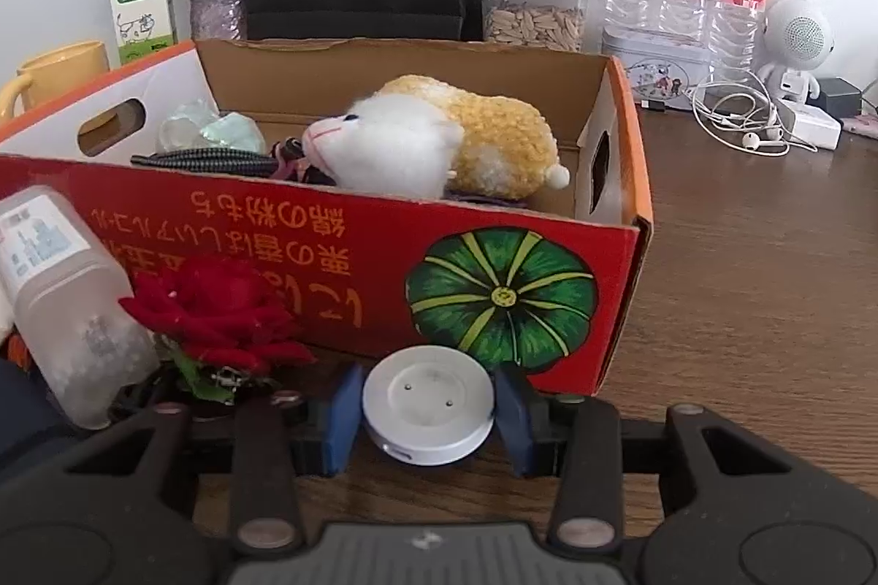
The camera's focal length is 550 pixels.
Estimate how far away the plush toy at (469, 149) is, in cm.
27.8
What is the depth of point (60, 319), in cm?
13.7
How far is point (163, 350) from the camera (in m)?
0.156
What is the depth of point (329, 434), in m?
0.092
